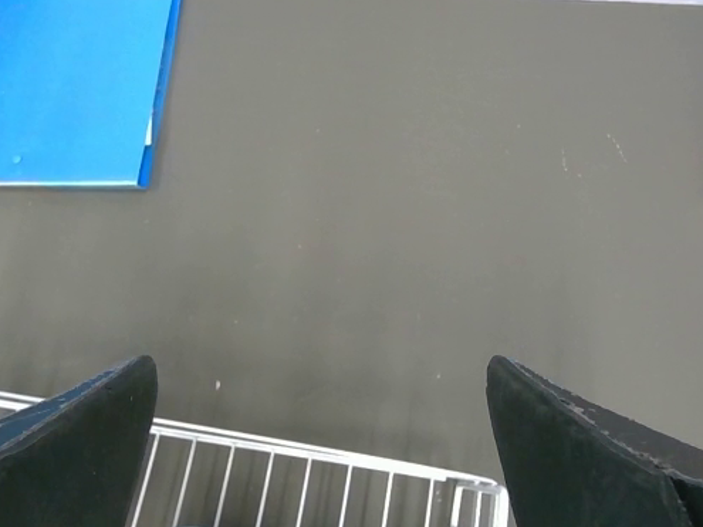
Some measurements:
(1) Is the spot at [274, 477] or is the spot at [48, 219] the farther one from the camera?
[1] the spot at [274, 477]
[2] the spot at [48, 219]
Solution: 2
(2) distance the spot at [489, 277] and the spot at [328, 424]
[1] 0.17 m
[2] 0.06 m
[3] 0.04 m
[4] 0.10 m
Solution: 1
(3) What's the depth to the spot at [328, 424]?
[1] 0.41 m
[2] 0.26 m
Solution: 1
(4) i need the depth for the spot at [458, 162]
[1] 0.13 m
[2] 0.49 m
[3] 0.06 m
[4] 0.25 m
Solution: 2
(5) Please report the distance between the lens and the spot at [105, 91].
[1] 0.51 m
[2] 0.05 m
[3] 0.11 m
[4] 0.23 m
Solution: 1
